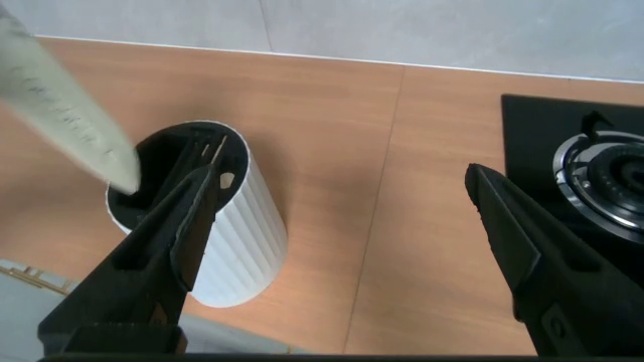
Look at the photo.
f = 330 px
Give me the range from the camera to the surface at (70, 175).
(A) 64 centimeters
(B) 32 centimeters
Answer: A
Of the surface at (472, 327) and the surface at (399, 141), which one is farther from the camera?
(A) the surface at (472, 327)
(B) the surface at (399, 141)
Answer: B
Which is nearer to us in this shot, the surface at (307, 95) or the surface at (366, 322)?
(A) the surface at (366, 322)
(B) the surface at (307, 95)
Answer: A
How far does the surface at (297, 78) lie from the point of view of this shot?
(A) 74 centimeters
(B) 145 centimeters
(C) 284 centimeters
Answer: A
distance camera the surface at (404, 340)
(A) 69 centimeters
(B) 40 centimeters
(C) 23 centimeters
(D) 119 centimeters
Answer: B
